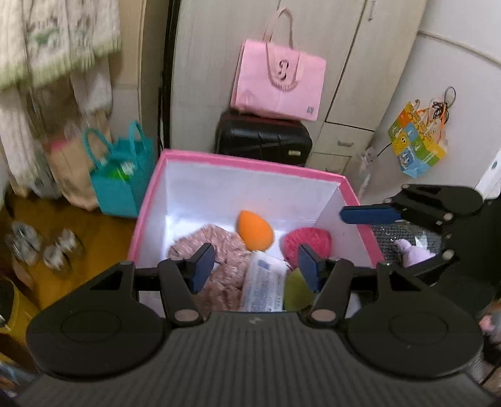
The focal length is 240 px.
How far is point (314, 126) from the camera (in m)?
1.06
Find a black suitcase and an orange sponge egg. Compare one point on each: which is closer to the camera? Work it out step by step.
Black suitcase: pixel (263, 138), depth ≈ 80.2 cm
Orange sponge egg: pixel (255, 230), depth ≈ 27.2 cm
Compare the depths: 27.2 < 80.2
Closer to the camera: orange sponge egg
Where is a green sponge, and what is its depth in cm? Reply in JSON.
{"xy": [297, 291], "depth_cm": 22.7}
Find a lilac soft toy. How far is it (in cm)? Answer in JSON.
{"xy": [413, 252], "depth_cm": 30.7}
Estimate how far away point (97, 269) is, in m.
0.81
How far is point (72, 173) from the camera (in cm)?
69.8
